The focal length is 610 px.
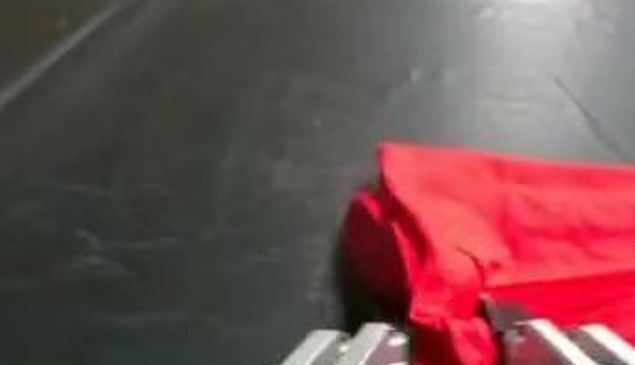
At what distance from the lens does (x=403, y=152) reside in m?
0.285

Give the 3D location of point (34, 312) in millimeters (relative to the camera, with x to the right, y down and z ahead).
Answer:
(-102, 48, 244)

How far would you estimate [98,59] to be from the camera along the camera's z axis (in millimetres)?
433

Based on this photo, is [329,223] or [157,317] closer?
[157,317]

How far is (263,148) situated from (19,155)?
0.395 feet

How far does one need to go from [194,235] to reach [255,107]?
118 mm

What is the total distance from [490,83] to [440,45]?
6.8cm

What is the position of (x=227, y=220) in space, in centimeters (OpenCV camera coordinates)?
(-3.9, 1.7, 28.4)

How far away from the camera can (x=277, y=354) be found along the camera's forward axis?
0.720ft

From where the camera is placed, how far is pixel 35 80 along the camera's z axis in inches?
16.19

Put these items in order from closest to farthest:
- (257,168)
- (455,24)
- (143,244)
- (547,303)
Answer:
(547,303), (143,244), (257,168), (455,24)

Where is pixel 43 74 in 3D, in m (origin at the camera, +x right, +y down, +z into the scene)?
(-0.170, -0.068, 0.416)

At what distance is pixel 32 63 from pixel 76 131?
0.359 ft

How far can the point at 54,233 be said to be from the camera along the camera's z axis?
11.14 inches

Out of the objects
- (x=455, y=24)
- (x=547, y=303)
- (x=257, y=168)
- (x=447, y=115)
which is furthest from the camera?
(x=455, y=24)

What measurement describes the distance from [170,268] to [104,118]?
0.459 feet

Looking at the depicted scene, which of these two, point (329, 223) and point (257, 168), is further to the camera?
point (257, 168)

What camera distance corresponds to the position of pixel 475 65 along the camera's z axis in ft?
1.352

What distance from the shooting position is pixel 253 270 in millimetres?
256

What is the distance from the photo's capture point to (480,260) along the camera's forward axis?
248mm

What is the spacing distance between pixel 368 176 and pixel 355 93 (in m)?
0.091

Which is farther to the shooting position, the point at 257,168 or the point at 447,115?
the point at 447,115

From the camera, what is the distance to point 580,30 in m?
0.461
